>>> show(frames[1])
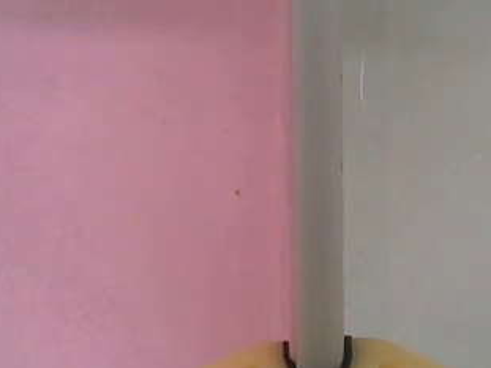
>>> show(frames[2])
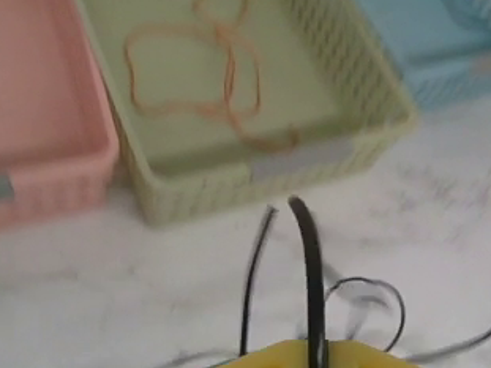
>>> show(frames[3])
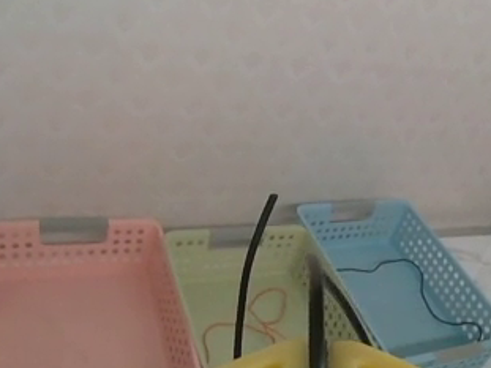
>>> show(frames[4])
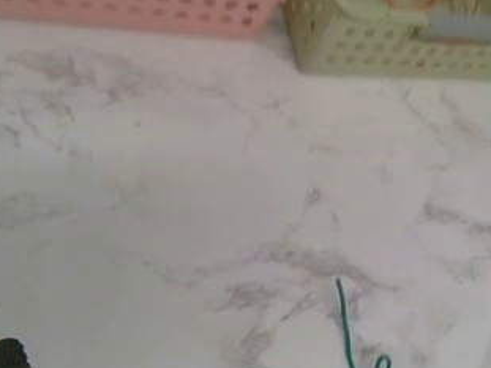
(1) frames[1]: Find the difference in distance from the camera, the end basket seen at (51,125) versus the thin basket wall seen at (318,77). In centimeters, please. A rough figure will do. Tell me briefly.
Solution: Estimated 9 cm.
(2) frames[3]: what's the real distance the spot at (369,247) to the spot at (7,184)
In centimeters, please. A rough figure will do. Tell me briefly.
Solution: approx 54 cm
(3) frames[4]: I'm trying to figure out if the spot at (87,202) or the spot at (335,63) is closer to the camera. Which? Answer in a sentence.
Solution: The spot at (87,202) sits closer.
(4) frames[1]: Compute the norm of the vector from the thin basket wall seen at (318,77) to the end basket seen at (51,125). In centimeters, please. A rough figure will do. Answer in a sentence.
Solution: The distance is about 11 cm.
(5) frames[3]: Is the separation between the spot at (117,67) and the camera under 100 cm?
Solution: Yes
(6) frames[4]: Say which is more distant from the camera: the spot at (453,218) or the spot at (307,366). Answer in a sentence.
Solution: My answer is the spot at (453,218).
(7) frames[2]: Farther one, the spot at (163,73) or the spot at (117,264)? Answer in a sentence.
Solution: The spot at (163,73) is the more distant one.
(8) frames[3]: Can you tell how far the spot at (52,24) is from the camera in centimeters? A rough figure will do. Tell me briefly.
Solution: 68 cm.
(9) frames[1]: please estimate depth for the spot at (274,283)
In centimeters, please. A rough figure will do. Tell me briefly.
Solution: Close to 16 cm.
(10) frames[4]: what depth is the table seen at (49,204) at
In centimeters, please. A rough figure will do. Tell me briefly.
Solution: 35 cm, roughly.
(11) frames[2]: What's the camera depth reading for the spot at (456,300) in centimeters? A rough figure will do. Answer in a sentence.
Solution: Its depth is about 47 cm.
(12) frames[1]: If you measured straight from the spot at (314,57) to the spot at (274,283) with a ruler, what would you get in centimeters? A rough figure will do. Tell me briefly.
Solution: Around 10 cm.
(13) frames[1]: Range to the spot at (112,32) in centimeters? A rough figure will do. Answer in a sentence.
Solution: It's about 16 cm away.
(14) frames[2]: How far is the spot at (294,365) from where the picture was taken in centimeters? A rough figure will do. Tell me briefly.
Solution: 8 cm.
